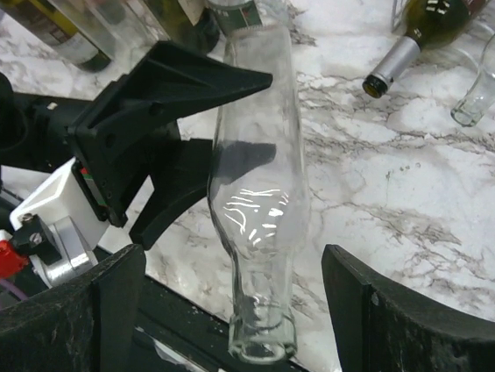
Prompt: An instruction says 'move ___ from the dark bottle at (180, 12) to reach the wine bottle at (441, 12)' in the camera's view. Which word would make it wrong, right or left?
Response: Left.

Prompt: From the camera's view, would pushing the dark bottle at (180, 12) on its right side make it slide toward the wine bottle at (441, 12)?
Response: No.

